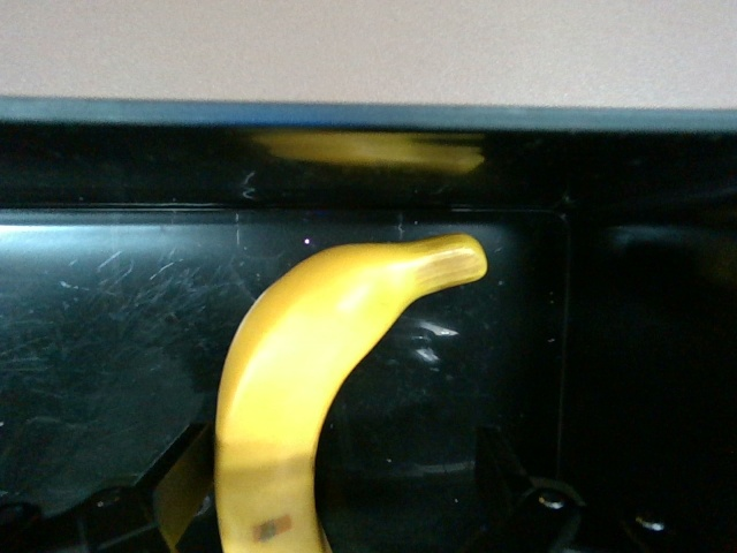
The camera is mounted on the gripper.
1. Determine whether the banana near x=311, y=346 is positioned at a distance of less than 30 cm from the camera.
Yes
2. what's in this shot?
A shiny yellow banana, likely a fake one, lies in a scratched black tray with dark gripper fingers at the bottom edge.
3. Next, the distance between the spot at x=515, y=285 and the spot at x=468, y=318. Answer in cm.
2.2 cm
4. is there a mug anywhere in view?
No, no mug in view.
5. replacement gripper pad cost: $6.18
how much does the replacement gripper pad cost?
The replacement gripper pad costs $6.18.
